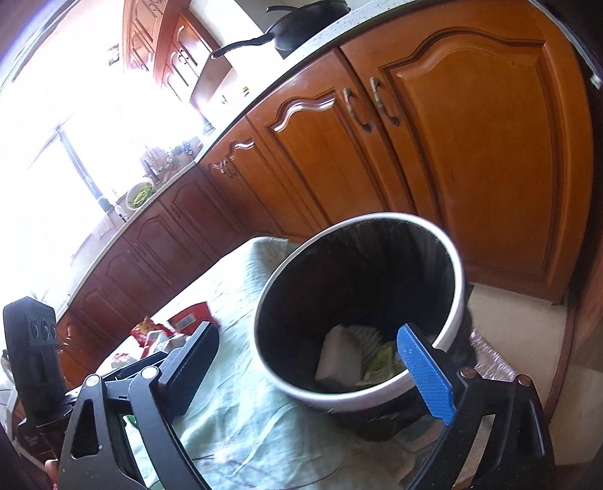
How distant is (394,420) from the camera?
0.428ft

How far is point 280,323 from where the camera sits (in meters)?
0.241

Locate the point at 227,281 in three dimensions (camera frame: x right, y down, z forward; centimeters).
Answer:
(-13.4, 3.9, 38.0)

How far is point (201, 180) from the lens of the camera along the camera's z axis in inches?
54.52

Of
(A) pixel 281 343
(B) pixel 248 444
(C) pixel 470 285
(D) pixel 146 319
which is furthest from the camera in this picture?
(C) pixel 470 285

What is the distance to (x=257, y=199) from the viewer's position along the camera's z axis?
1136 mm

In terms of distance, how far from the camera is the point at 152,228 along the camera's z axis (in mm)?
1258

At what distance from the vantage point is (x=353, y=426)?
15.8cm

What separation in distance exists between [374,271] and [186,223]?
4.723 feet

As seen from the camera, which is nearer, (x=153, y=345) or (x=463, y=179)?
(x=153, y=345)

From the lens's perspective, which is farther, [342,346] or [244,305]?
[244,305]

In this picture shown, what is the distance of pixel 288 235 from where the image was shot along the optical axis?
1.233 metres

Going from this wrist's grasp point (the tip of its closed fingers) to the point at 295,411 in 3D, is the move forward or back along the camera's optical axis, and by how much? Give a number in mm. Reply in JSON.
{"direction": "forward", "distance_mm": 33}

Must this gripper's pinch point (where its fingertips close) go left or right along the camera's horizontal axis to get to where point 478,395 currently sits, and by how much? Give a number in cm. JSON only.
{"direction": "right", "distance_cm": 5.6}

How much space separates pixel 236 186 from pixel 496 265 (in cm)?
120.5

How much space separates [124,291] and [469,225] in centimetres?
178.2

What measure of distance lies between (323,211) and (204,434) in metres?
0.766

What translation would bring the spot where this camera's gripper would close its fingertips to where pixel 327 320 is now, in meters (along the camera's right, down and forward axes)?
(0.026, 0.043, 0.164)

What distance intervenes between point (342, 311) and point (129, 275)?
151.3cm

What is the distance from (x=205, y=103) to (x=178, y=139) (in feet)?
1.511

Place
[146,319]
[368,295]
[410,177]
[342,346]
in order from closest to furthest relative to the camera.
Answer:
[342,346]
[368,295]
[146,319]
[410,177]

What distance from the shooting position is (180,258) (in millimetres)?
1400

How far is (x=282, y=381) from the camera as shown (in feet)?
0.507

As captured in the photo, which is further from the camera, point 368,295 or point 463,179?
point 463,179

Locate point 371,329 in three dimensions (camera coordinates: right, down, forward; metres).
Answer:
(0.093, 0.101, 0.315)

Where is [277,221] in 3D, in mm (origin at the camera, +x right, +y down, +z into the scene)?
(-152, -192, 1189)

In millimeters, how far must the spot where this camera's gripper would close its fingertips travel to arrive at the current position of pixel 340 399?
52
